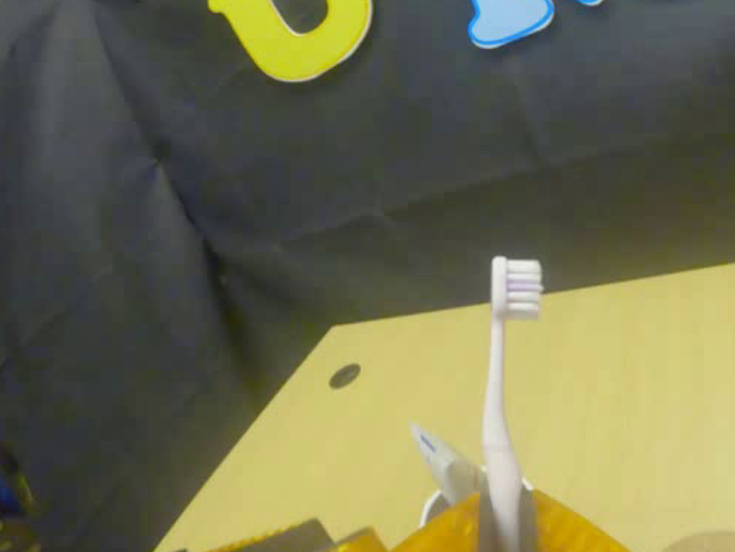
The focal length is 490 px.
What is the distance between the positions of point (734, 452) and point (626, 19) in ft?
1.546

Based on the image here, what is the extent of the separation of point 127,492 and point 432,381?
0.909m

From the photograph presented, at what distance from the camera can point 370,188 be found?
72.0 cm

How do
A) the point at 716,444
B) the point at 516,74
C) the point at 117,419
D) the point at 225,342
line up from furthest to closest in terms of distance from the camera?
the point at 225,342
the point at 117,419
the point at 516,74
the point at 716,444

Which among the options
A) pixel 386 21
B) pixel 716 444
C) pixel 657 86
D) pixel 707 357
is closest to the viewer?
pixel 716 444

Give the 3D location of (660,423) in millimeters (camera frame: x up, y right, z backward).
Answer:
(-136, 228, -309)

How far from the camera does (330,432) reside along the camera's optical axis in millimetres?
555

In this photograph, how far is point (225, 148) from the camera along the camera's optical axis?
33.34 inches

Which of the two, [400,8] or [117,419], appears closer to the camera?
[400,8]

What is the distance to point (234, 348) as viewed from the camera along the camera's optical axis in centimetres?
108.3

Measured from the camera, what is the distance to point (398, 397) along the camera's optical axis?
54.9 centimetres

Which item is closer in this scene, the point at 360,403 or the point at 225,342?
the point at 360,403

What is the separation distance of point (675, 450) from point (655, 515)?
0.215 feet

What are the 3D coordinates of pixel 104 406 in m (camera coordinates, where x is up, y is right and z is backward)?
(-0.299, -0.606, -0.900)

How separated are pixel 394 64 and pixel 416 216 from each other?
257 millimetres

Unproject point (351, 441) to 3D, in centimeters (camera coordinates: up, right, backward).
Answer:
(-21.2, -2.7, -51.6)

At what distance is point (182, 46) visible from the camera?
2.497 feet

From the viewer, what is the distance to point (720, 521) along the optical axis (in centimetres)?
20.4

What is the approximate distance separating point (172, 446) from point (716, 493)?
41.28 inches

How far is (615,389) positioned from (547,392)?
2.76 inches

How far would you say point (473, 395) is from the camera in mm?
480

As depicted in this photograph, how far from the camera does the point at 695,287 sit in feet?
1.428

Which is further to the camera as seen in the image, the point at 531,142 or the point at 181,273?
the point at 181,273
